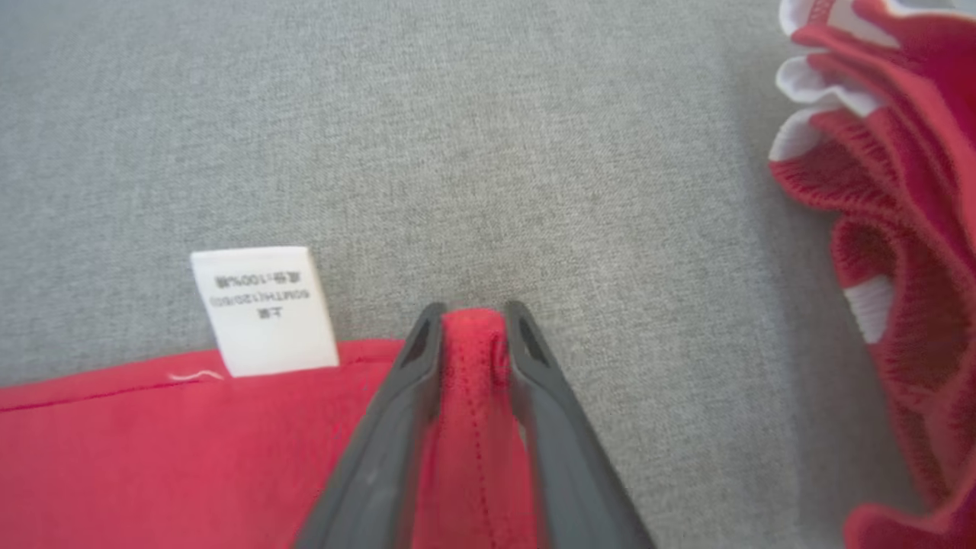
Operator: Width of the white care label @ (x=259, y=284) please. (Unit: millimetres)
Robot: I'd put it at 27 mm.
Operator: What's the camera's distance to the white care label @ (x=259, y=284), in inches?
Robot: 3.3 in, roughly.
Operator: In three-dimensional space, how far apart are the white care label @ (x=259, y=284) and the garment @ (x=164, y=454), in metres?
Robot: Looks like 0.058 m.
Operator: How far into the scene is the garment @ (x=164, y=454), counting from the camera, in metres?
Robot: It's about 0.096 m away.
